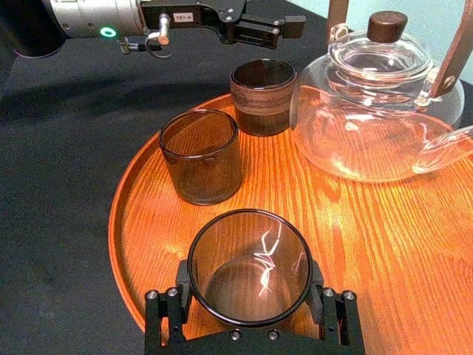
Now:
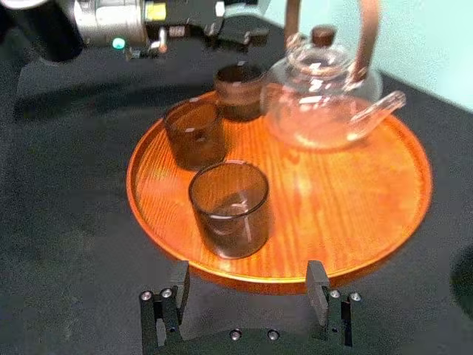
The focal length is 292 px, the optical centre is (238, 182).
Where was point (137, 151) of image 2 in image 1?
[127, 173]
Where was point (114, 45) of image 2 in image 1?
[103, 35]
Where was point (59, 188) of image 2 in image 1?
[30, 218]
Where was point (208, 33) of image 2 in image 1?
[225, 19]
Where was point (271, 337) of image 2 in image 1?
on the gripper
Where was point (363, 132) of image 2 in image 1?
[437, 166]
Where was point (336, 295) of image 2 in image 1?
on the gripper
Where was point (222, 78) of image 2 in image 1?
[239, 80]
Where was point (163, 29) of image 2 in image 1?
[165, 16]
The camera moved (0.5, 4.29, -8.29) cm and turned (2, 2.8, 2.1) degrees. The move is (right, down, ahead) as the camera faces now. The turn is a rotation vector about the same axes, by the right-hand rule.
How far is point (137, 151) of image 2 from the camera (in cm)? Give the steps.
Same point in image 1: (127, 173)
Lens distortion: small
With the camera's turn undone = (127, 173) rotated by (-2, -2.8, -2.1) degrees = (110, 188)
Parallax in y = 188 − 151 = 37 px
Pixels from centre = 188 − 182 = 6 px
Depth = (focal length × move down − pixels from centre × move ahead) ÷ parallax = (292 × 4.29 − 6 × (-8.29)) ÷ 37 = (1252.68 − (-49.74)) ÷ 37 = 1302.42 ÷ 37 = 35.2 cm
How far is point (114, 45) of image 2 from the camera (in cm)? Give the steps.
Same point in image 1: (103, 35)
Lens distortion: small
With the camera's turn undone = (103, 35) rotated by (-2, -2.8, -2.1) degrees = (82, 49)
Parallax in x = 82 − 114 = -32 px
Pixels from centre = 82 − 238 = -156 px
Depth = (focal length × move right − pixels from centre × move ahead) ÷ parallax = (292 × 0.5 − (-156) × (-8.29)) ÷ (-32) = (146 − 1293.24) ÷ (-32) = -1147.24 ÷ (-32) = 35.9 cm
